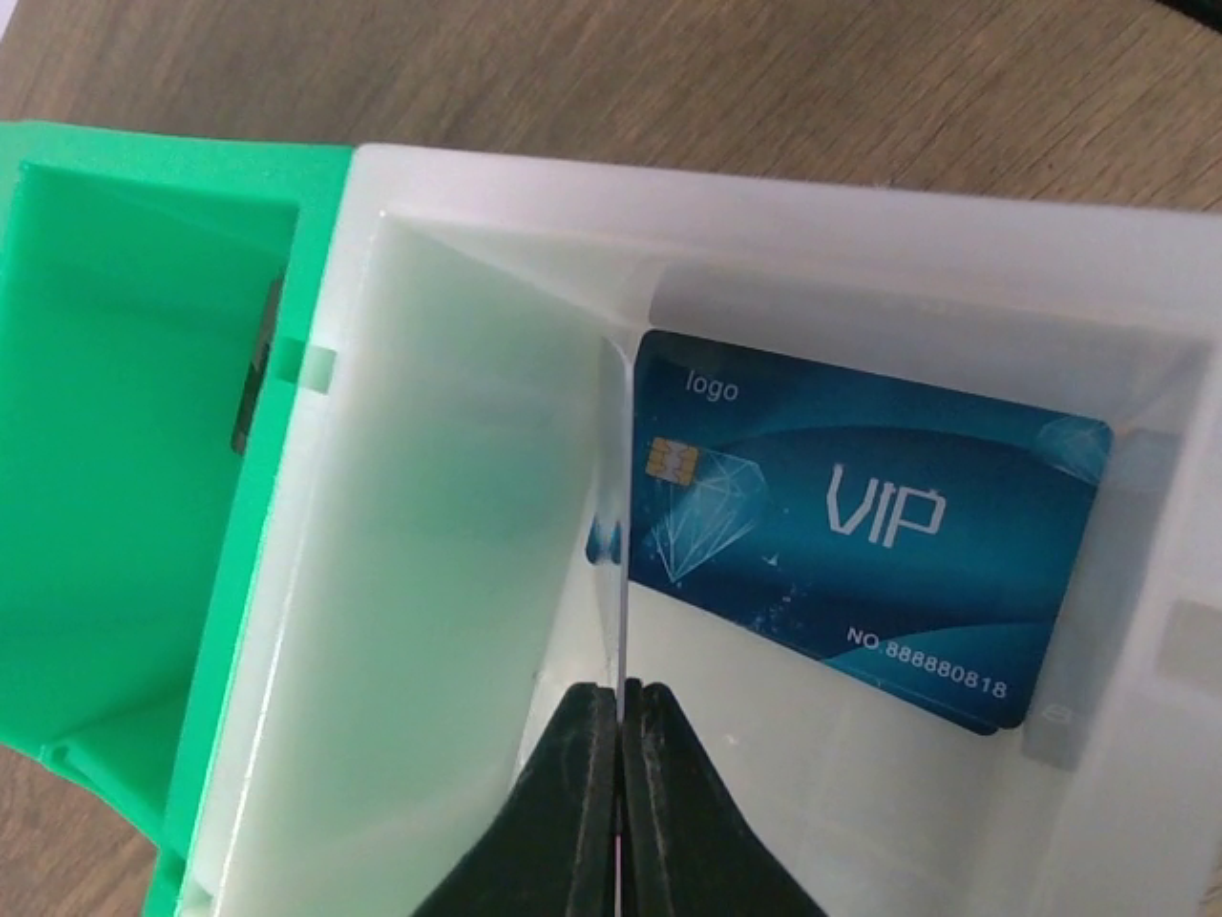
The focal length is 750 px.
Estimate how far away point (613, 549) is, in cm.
16.3
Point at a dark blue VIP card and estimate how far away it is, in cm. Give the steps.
Pixel: (881, 524)
Edge pixels: (633, 493), (1067, 582)
Apparent size = √((1067 - 633)² + (582 - 493)²) = 443 px
Real size ≈ 8.1 cm
Distance = focal length · real size / apparent size = 750 · 8.1 / 443 = 13.7 cm
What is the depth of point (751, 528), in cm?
14.7
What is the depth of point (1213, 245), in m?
0.060
